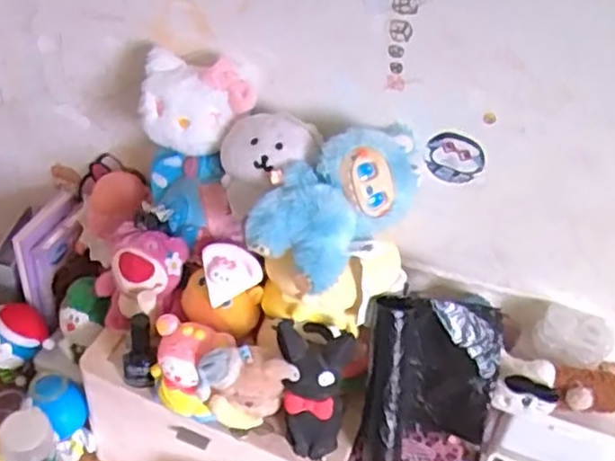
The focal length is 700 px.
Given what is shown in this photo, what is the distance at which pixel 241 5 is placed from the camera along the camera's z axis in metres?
0.570

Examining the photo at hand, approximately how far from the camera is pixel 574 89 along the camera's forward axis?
522 mm

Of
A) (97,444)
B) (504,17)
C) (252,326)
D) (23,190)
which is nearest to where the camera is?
(504,17)

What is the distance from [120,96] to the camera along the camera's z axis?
0.691m

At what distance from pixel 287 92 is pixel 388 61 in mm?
96

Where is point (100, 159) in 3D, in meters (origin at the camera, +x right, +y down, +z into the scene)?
(-0.225, -0.077, 0.747)

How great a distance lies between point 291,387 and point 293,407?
1.8 cm

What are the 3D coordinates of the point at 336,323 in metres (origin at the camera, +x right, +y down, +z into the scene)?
(0.023, 0.077, 0.587)

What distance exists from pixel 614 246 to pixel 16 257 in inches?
22.78

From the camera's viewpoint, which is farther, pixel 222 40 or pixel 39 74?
pixel 39 74

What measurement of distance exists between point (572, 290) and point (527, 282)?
0.122 ft

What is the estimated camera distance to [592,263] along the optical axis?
0.611m

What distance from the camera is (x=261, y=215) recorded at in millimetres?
544

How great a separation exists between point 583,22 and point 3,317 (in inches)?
24.23

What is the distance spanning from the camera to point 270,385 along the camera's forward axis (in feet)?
1.836

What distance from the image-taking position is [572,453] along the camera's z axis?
64.0 cm

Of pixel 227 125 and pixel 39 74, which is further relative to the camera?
pixel 39 74

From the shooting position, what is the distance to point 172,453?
0.655 m

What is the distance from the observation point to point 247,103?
600 mm

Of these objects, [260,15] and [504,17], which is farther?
[260,15]

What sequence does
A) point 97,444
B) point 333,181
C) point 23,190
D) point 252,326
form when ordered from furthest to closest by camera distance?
point 23,190
point 97,444
point 252,326
point 333,181

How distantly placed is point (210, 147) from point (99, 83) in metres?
0.163

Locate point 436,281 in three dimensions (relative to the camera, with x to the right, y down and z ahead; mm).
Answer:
(122, 49, 689)
